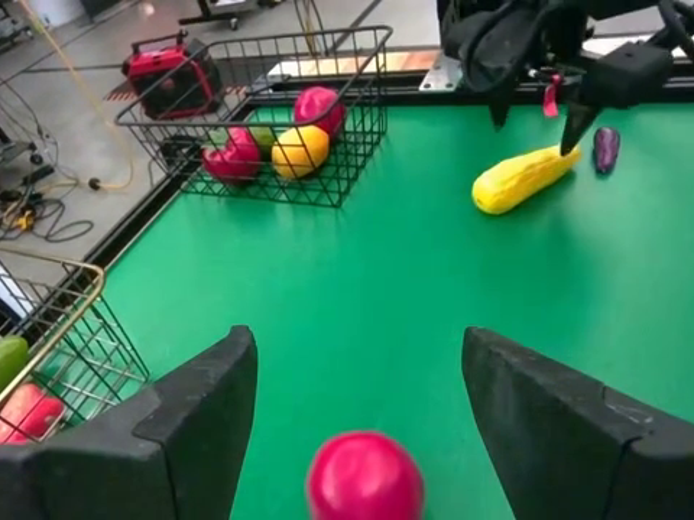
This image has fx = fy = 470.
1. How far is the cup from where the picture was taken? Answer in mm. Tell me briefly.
I can't tell, because I don't see any cup.
2. I'd like the distance from the camera to the yellow corn cob. Answer in mm. Use a full sentence.
In this image, the depth of the yellow corn cob is roughly 445 mm.
3. Could you work out the distance between point column 125, row 275 and point column 46, row 402? Answer in mm. Use a full sentence.
In the real scene, point column 125, row 275 and point column 46, row 402 are separated by 173 mm, point to point.
4. By what amount is point column 605, row 311 deeper than point column 195, row 432? Answer in mm. Use a full sentence.
Seen from the camera, point column 605, row 311 lies further off than point column 195, row 432 by about 290 mm.
